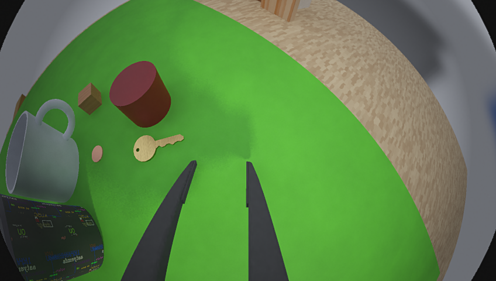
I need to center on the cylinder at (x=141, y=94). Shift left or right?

left

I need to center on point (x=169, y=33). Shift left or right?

left

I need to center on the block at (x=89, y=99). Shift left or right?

left

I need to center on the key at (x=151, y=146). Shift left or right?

left

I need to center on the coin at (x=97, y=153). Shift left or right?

left

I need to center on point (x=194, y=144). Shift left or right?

left

